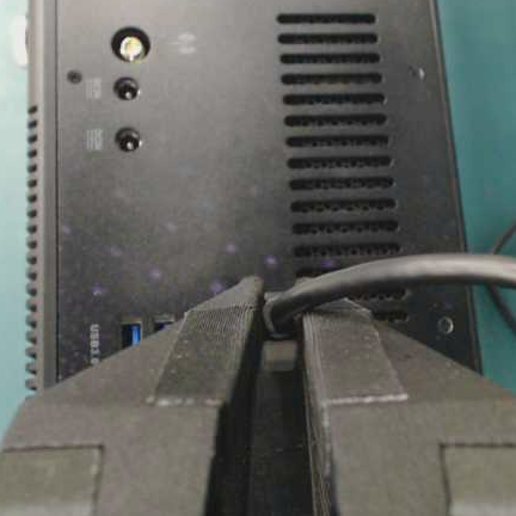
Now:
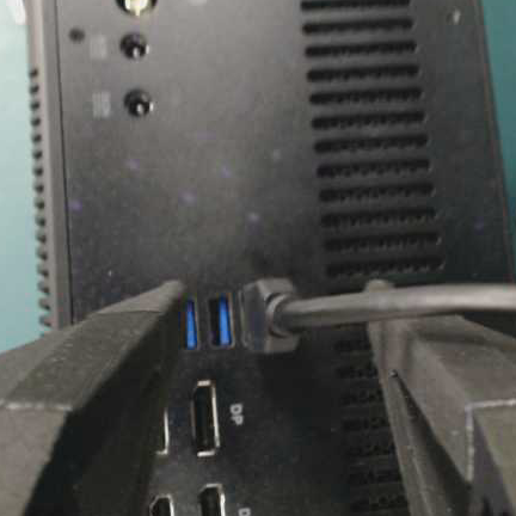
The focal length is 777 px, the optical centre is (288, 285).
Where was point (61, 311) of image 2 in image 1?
[47, 327]
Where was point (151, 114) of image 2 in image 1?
[139, 149]
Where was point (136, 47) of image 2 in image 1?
[129, 90]
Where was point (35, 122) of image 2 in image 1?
[31, 154]
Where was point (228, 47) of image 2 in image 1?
[213, 92]
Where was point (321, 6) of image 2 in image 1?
[299, 60]
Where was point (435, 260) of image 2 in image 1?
[398, 292]
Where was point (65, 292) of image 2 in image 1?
[52, 309]
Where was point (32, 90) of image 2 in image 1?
[31, 124]
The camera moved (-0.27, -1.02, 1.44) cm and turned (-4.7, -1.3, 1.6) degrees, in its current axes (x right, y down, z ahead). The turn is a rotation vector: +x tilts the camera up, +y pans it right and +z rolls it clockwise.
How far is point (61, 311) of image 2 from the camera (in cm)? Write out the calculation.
Match in image 1: (47, 327)
Lens distortion: small
Without the rotation = (47, 327) rotated by (4.7, 1.3, -1.6) degrees = (67, 270)
Shift in y = 270 - 311 = -41 px
Pixels from centre = 270 - 285 = -15 px
Depth = (focal length * move down - pixels from centre * move ahead) / shift = (777 * (-1.02) - (-15) * 1.44) / (-41) = (-792.54 - (-21.6)) / (-41) = -770.94 / (-41) = 18.8 cm
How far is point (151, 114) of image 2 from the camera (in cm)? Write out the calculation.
Match in image 1: (139, 149)
Lens distortion: small
Without the rotation = (139, 149) rotated by (4.7, 1.3, -1.6) degrees = (150, 87)
Shift in y = 87 - 114 = -27 px
Pixels from centre = 87 - 285 = -198 px
Depth = (focal length * move down - pixels from centre * move ahead) / shift = (777 * (-1.02) - (-198) * 1.44) / (-27) = (-792.54 - (-285.12)) / (-27) = -507.42 / (-27) = 18.8 cm
